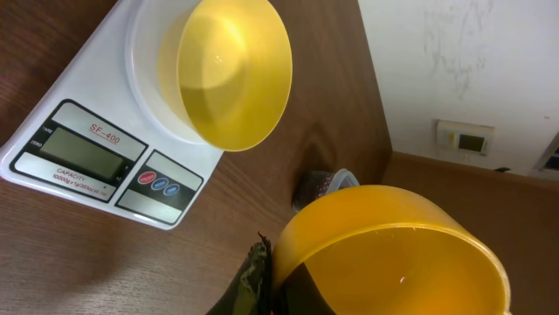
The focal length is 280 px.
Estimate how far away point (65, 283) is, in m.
0.227
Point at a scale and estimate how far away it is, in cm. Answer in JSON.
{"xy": [92, 151], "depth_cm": 20.3}
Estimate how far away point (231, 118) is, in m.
0.268
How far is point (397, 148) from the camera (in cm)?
94.1
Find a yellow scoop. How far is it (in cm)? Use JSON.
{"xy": [230, 86], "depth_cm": 26.5}
